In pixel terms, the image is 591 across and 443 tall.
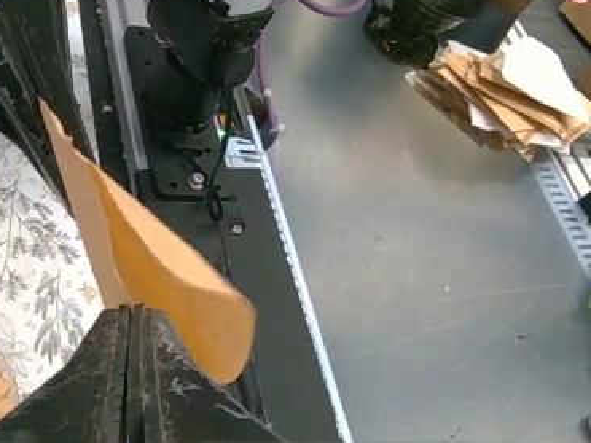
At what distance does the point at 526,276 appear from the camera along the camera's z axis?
2.369 ft

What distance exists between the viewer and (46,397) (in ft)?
0.28

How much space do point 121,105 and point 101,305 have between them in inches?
7.83

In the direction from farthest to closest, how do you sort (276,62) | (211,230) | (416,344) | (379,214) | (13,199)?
(276,62) > (379,214) > (416,344) > (211,230) > (13,199)

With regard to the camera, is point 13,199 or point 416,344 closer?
point 13,199

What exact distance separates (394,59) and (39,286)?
51.8 centimetres

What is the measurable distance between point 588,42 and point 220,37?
108.35 inches

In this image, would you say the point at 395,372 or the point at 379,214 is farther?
the point at 379,214

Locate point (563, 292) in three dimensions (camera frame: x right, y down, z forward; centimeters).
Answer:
(25.3, 7.0, 73.3)

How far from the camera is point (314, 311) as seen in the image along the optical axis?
575 millimetres

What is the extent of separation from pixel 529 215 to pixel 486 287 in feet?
0.43

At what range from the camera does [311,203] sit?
2.107ft

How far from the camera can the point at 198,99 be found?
0.58 m

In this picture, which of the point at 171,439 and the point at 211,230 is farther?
the point at 211,230

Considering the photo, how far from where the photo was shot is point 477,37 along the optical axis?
861mm

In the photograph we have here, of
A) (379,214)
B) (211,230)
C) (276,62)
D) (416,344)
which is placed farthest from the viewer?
(276,62)

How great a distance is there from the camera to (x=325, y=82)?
75.1 cm

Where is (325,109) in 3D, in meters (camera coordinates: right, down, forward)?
(0.027, -0.114, 0.726)

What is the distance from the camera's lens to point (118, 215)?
154 mm

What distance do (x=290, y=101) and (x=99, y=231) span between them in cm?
57.0

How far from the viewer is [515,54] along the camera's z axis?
799 millimetres

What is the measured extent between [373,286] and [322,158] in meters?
0.14

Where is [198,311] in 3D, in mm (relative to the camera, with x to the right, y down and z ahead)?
(-22, 20, 154)
